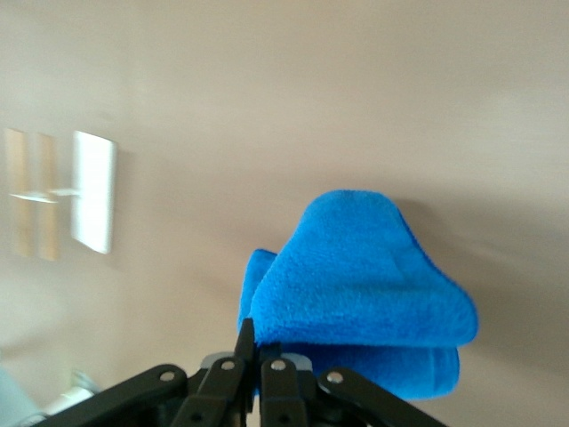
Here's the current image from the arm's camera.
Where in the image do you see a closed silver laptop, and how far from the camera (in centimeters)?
There isn't a closed silver laptop in this view.
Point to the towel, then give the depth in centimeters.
<364, 297>, 16.4 centimetres
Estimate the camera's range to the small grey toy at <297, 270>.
There isn't a small grey toy in this view.
